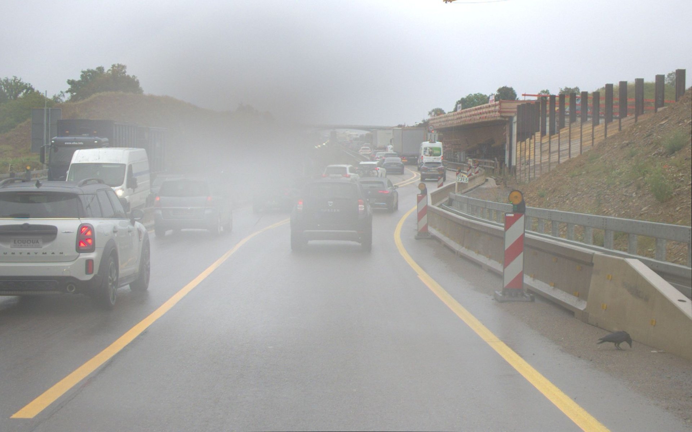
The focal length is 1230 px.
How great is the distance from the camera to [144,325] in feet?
45.5

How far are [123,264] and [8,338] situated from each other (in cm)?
153

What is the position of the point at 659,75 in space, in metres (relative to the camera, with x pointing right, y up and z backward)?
(4.13, 1.78, -16.16)

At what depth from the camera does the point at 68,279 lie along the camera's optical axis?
1386 cm

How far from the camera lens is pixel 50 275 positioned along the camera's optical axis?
45.5 feet

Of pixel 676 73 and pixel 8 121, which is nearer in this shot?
pixel 8 121

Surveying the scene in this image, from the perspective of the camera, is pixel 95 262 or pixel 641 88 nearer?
pixel 95 262

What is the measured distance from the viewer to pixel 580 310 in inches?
647

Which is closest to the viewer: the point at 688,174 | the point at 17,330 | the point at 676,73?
the point at 17,330

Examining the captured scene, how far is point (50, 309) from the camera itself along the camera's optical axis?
13956mm

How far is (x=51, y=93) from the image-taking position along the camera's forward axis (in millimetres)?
13966

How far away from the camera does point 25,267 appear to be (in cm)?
1391

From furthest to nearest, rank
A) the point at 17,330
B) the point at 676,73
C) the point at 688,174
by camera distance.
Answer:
the point at 688,174 → the point at 676,73 → the point at 17,330

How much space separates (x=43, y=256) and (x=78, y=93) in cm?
187

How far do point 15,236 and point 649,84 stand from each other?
830 cm

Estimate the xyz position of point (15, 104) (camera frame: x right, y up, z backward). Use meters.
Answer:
(-3.69, 1.19, -13.90)

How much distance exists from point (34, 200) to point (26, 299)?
1141mm

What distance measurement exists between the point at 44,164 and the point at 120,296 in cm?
171

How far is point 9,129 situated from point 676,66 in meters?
8.50

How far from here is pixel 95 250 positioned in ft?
45.9

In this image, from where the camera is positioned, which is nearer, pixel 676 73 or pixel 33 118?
pixel 33 118

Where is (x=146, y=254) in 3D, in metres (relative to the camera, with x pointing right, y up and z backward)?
(-2.26, -0.49, -14.14)

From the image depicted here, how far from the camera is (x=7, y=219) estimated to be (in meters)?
14.0
